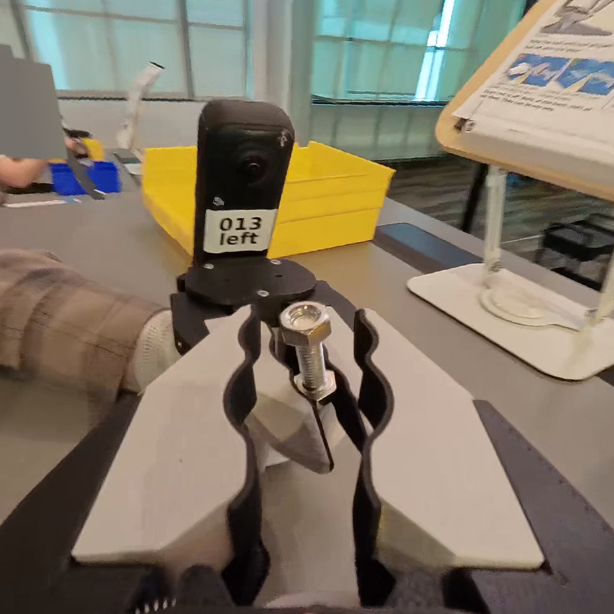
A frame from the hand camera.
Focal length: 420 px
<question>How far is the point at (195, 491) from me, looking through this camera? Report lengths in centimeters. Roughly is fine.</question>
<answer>About 7 centimeters from the camera.</answer>
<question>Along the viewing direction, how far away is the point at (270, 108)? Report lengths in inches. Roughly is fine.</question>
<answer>About 8 inches.</answer>
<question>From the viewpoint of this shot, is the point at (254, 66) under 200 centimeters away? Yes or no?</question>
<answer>no</answer>
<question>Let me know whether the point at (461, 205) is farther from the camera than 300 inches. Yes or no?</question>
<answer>no</answer>
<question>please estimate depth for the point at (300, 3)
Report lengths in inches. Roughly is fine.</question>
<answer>The point at (300, 3) sits about 197 inches away.</answer>
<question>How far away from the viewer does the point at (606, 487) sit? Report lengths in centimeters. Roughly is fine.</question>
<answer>I'd estimate 28 centimeters.</answer>
